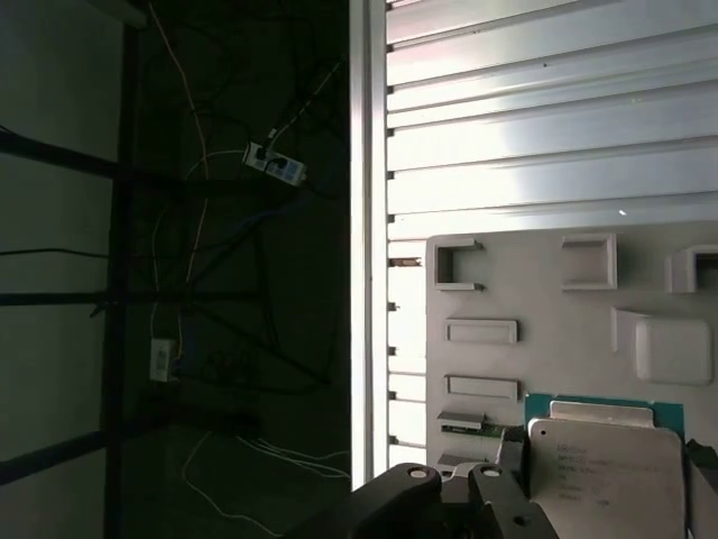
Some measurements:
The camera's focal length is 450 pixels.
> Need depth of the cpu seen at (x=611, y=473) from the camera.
Around 0.130 meters.
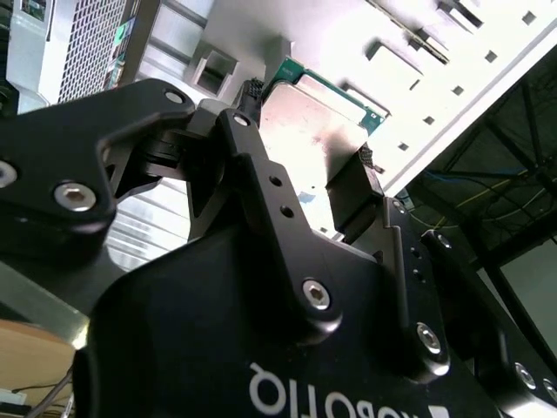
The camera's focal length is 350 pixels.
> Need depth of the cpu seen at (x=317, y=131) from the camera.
Around 0.148 meters.
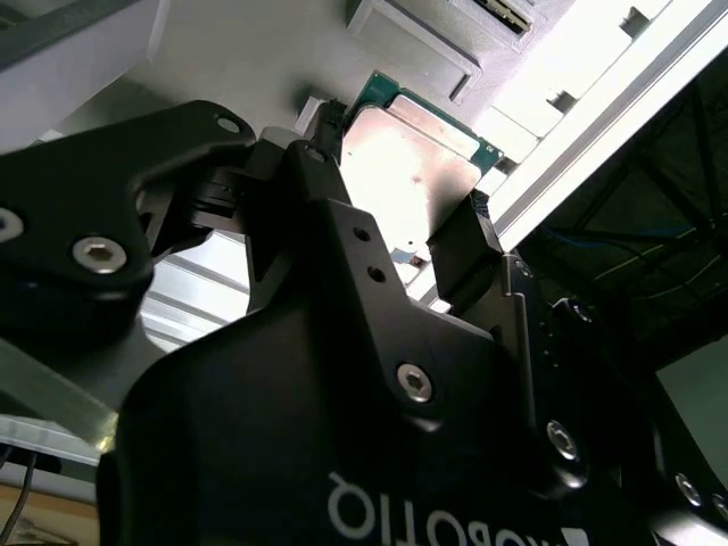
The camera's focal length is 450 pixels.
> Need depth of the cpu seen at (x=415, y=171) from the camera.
Around 0.148 meters.
